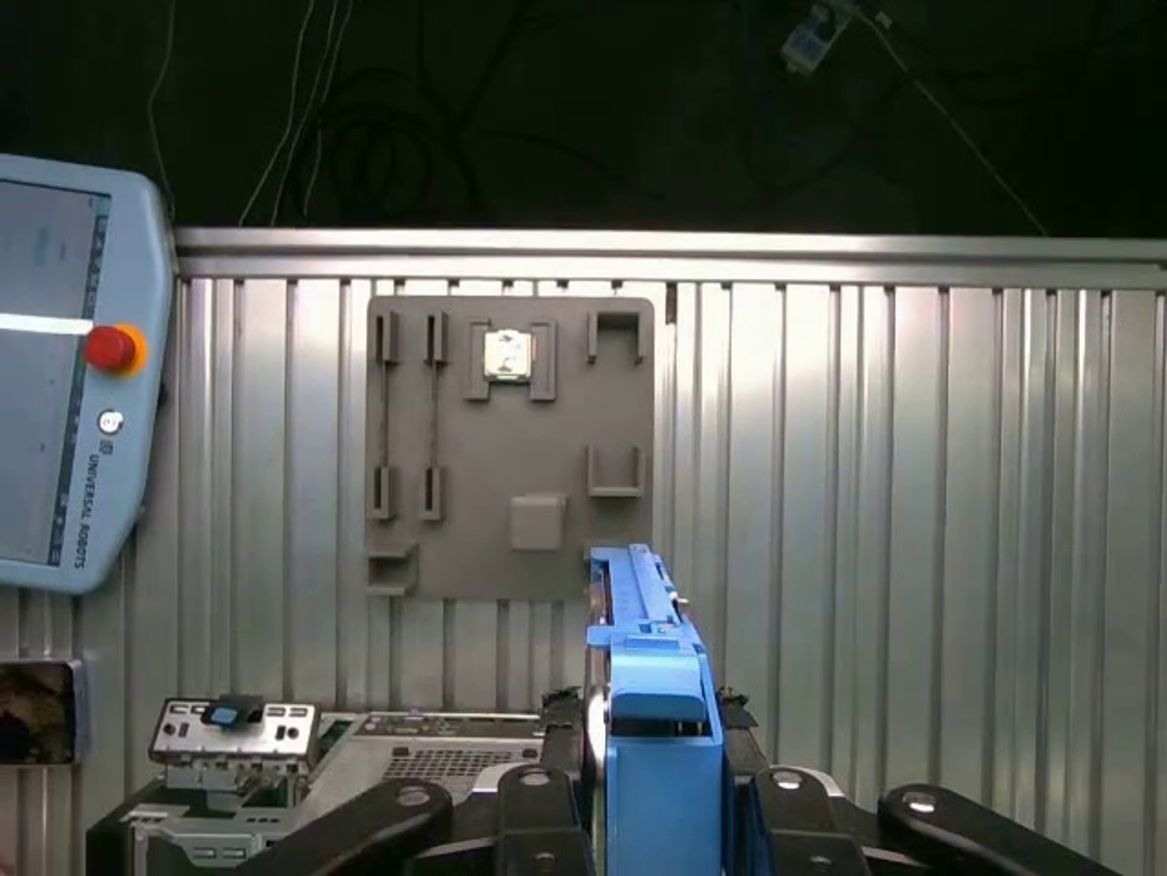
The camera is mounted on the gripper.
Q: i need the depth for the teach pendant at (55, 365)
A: 49.9 centimeters
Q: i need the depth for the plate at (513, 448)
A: 52.2 centimeters
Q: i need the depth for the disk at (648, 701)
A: 13.5 centimeters
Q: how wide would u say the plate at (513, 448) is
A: 20.7 centimeters
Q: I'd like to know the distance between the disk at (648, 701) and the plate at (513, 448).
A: 39.4 centimeters
